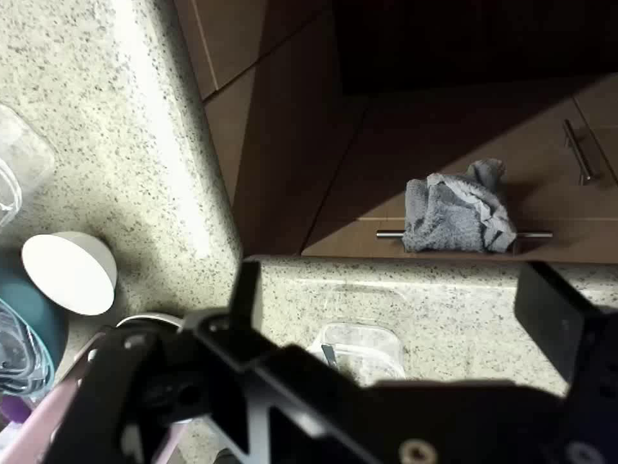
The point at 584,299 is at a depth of 13.1 cm.
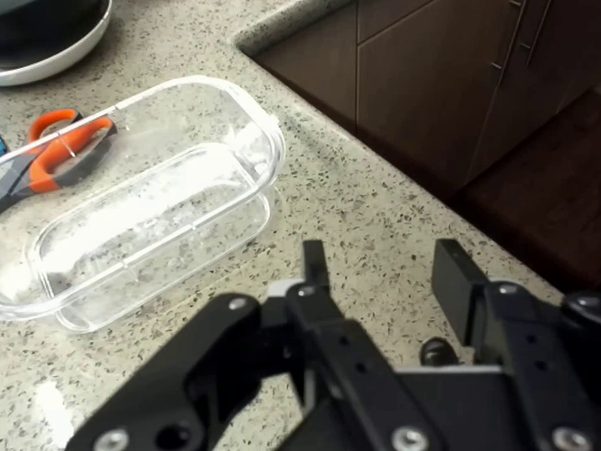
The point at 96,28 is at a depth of 41.1 cm.
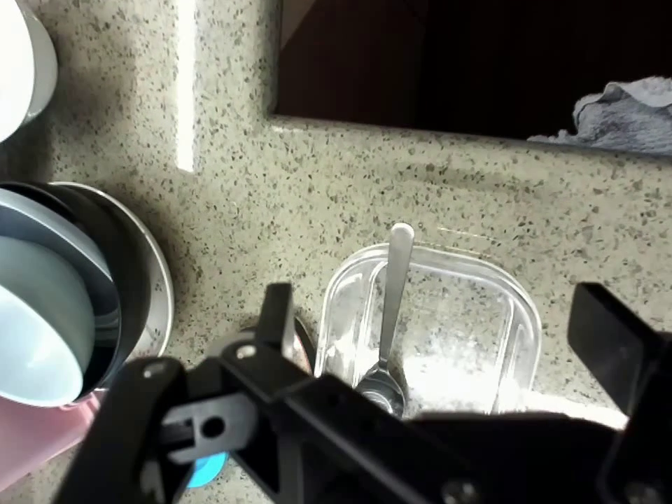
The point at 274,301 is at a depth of 14.2 cm.
